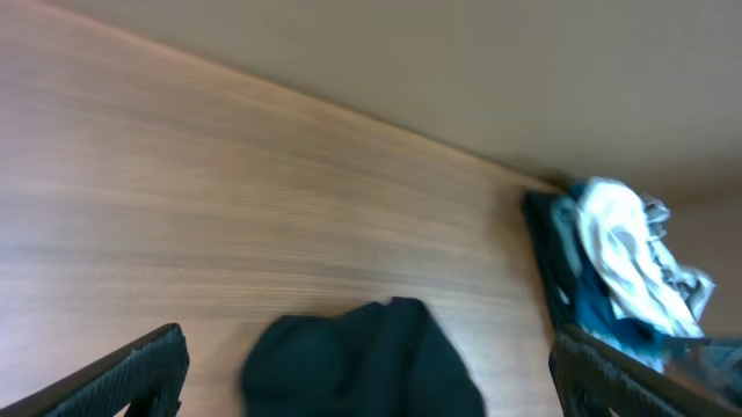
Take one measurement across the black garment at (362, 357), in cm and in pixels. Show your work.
Actual size: about 19.6 cm
Endpoints: (249, 357), (458, 357)
Size in pixels = 458 - 249 = 209 px
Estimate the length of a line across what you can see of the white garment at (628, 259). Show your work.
Actual size: about 23.0 cm
Endpoints: (592, 180), (662, 331)
Size in pixels = sqrt((662 - 592)^2 + (331 - 180)^2) = 166 px
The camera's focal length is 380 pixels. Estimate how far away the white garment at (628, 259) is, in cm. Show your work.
Distance = focal length * actual size / size in pixels = 380 * 23.0 / 166 = 52.7 cm
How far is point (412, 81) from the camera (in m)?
0.460
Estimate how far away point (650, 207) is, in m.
0.544
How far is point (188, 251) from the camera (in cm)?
33.7
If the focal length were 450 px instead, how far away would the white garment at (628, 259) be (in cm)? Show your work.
Distance = focal length * actual size / size in pixels = 450 * 23.0 / 166 = 62.3 cm
